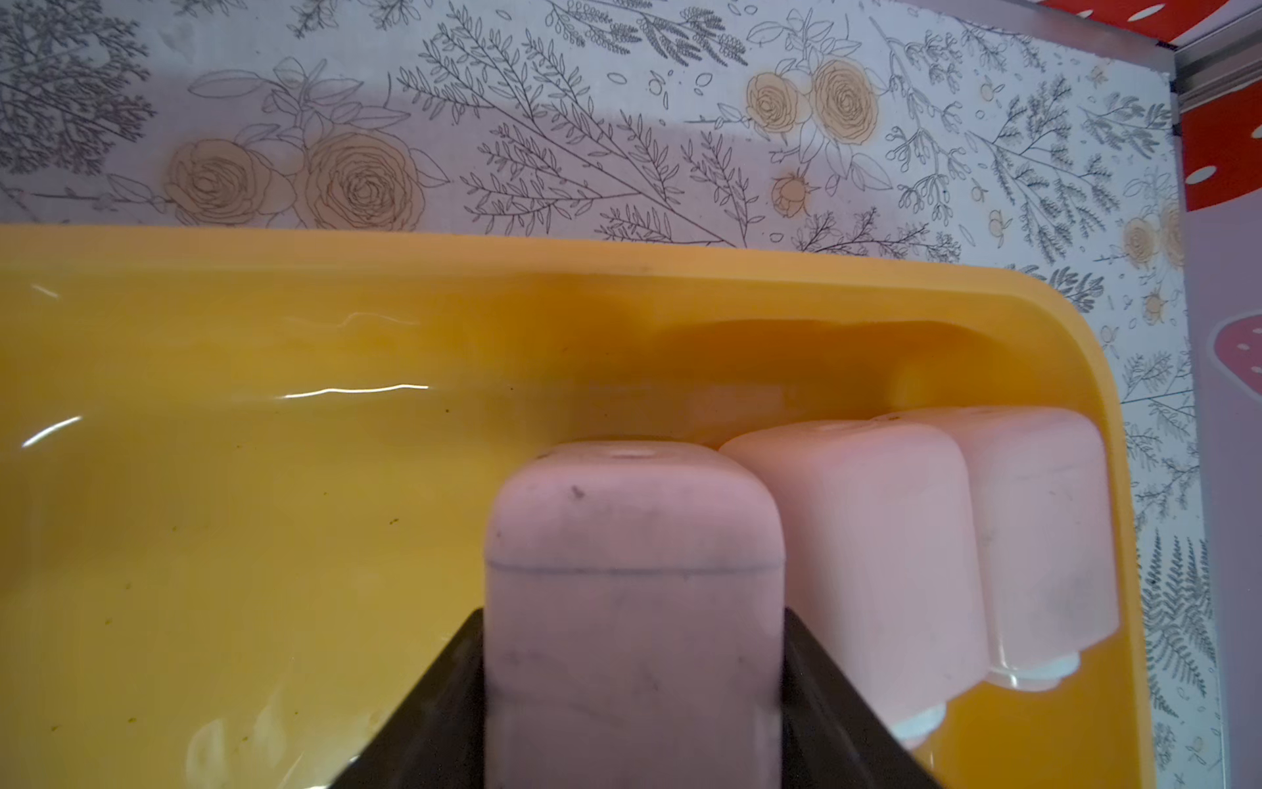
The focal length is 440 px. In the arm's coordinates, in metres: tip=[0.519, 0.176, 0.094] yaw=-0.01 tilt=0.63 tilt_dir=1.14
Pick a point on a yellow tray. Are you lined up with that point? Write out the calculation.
Yellow tray: at (243, 527)
Where the gripper would land if lowered vertically: (569, 553)
Gap right in the image: about -0.102 m
Gap up in the image: about 0.013 m
Image right, in the arm's axes = (cos(yaw), sin(yaw)) = (cos(-0.01), sin(-0.01)) = (1.000, -0.010)
Image up, in the arm's axes = (-sin(yaw), cos(yaw)) = (0.010, 1.000)
Move = gap right * image right + gap up * image up = -0.102 * (1.000, -0.010) + 0.013 * (0.010, 1.000) = (-0.102, 0.014) m
Goal = tip + move = (0.519, 0.176) + (-0.102, 0.014) = (0.417, 0.190) m
Length of the move = sqrt((-0.102)^2 + 0.014^2) = 0.103 m
Lined up (within 0.02 m)? 0.103 >= 0.02, so no
